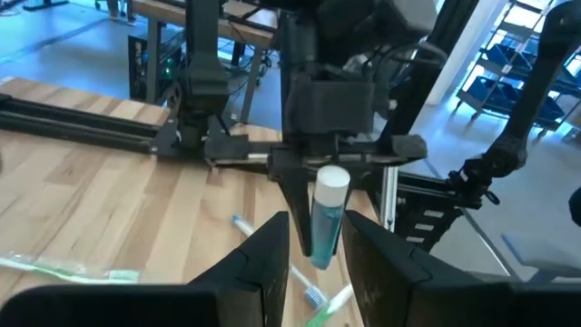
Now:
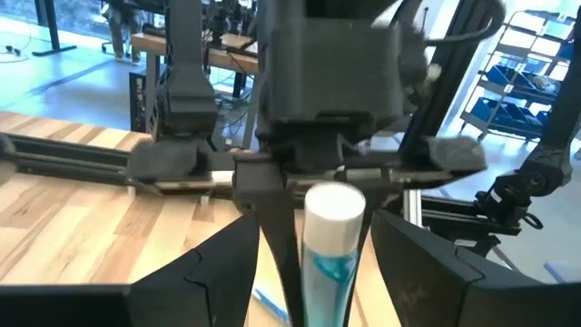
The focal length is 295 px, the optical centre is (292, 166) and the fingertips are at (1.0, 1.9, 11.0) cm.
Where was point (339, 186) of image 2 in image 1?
[336, 168]
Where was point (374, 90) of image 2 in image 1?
[358, 119]
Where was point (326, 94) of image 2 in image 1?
[331, 121]
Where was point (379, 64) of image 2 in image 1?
[361, 105]
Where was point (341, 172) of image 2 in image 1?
[336, 156]
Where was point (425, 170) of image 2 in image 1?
[390, 155]
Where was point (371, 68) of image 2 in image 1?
[356, 108]
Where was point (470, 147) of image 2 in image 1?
[418, 143]
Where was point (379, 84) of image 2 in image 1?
[360, 116]
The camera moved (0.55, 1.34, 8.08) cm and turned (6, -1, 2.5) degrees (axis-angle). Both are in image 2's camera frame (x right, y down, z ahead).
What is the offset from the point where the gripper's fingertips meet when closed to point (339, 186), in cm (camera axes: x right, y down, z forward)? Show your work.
Same point in image 1: (336, 168)
Lens distortion: too large to triangulate
Depth by eye ≈ 11.3 cm
Right of the camera = (x − centre x) × depth ÷ focal length = (339 − 292) × 11.3 ÷ 295 = 1.8 cm
Down from the camera = (y − centre y) × depth ÷ focal length = (186 − 166) × 11.3 ÷ 295 = 0.8 cm
From the fingertips = (right, down, depth) − fingertips = (1.8, 0.8, 11.3) − (1.0, 1.9, 11.0) = (0.8, -1.1, 0.3) cm
Between the fingers? maybe
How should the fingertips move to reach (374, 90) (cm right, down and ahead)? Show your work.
Same point in image 1: (358, 119)
Lens distortion: small
With the camera's turn undone = (358, 119) rotated by (-6, 1, -2.5) degrees = (361, 147)
Shift in y = 147 − 90 = 57 px
Pixels from centre = 147 − 166 = -19 px
Depth = (focal length × move down − pixels from centre × move ahead) ÷ shift = (295 × 1.34 − (-19) × 8.08) ÷ 57 = (395.3 − (-153.52)) ÷ 57 = 548.82 ÷ 57 = 9.6 cm
Right of the camera = (x − centre x) × depth ÷ focal length = (374 − 292) × 9.6 ÷ 295 = 2.7 cm
Down from the camera = (y − centre y) × depth ÷ focal length = (90 − 166) × 9.6 ÷ 295 = -2.5 cm
From the fingertips = (right, down, depth) − fingertips = (2.7, -2.5, 9.6) − (1.0, 1.9, 11.0) = (1.7, -4.4, -1.4) cm
Between the fingers? no
